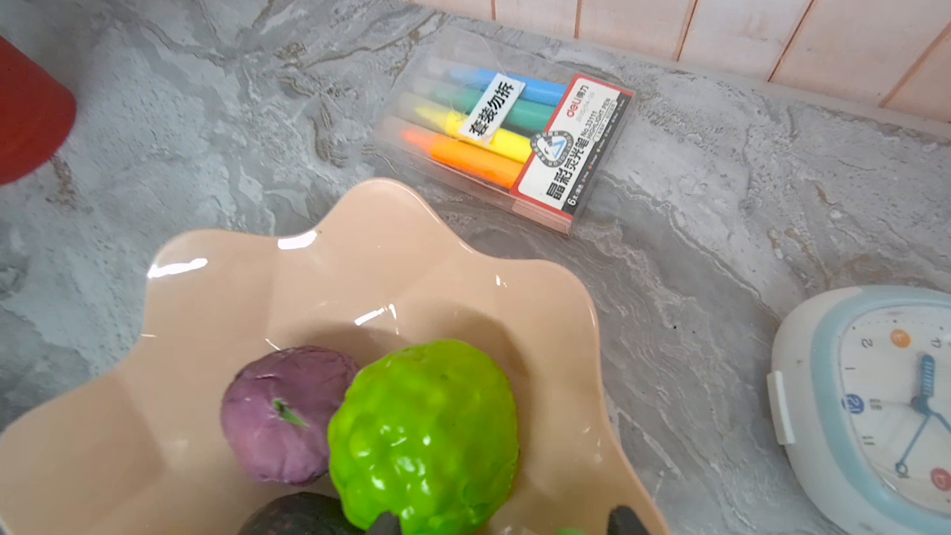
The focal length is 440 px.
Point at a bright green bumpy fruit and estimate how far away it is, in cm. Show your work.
Pixel: (424, 427)
Edge pixels: (331, 467), (516, 424)
Span in the image = sqrt((516 - 331)^2 + (467 - 424)^2) = 190 px
Real span ≈ 6.9 cm
Depth = focal length * real span / span in the image = 440 * 6.9 / 190 = 16.0 cm
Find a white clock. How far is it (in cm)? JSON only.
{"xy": [913, 414], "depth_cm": 17.8}
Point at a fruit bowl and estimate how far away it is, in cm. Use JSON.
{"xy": [113, 471], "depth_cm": 19.0}
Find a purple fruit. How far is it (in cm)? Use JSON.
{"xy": [284, 395], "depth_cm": 17.4}
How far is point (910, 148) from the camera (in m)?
0.257
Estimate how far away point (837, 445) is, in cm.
17.5
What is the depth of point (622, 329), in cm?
23.4
